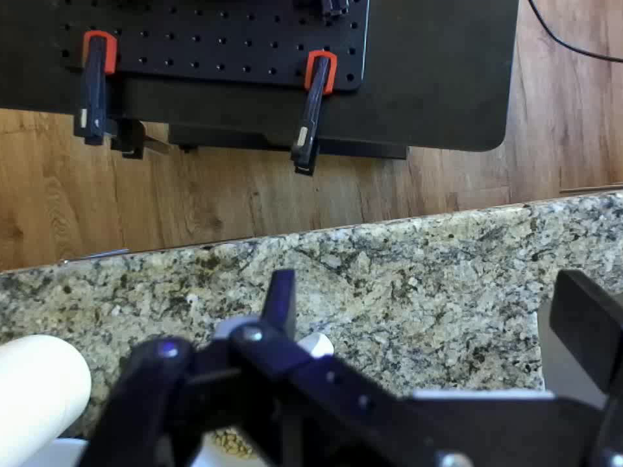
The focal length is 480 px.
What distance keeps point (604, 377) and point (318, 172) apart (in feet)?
4.42

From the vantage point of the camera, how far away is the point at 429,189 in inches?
57.64

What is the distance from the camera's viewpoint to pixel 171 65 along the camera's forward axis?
1.638 feet

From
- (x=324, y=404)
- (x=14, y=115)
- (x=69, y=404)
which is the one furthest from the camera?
(x=14, y=115)

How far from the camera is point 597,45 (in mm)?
1473

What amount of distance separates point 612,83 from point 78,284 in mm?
1630

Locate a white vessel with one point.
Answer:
(230, 443)

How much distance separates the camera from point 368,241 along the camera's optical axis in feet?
1.53

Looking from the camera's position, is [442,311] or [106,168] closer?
[442,311]

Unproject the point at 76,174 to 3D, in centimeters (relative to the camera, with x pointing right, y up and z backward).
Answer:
(-69.8, 17.5, -145.3)

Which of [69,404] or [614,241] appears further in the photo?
[614,241]

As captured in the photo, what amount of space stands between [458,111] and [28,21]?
462 mm

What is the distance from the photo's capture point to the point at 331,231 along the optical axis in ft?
1.55

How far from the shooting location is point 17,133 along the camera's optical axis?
57.10 inches

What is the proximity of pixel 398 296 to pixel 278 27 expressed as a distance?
0.30m

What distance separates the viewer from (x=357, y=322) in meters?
0.46

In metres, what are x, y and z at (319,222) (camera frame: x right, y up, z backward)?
(0.026, 0.033, -1.458)

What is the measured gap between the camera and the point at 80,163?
1452 mm
